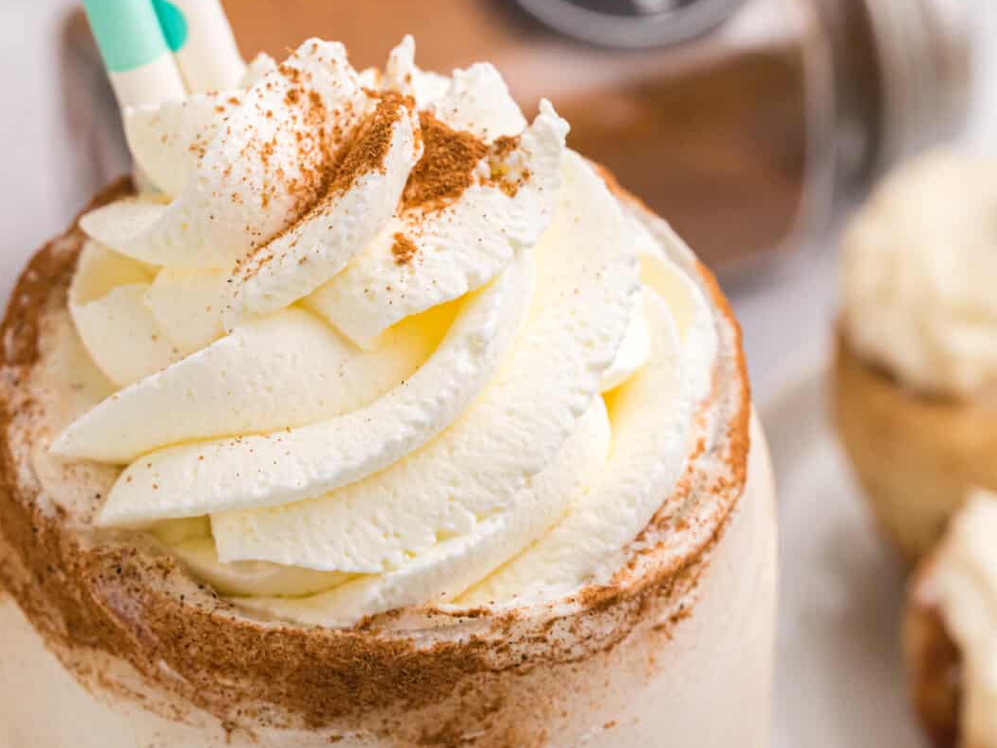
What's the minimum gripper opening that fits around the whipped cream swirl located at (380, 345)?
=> 6 cm
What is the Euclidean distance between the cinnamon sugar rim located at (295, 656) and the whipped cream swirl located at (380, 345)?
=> 3 cm
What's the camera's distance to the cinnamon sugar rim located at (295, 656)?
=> 34 cm
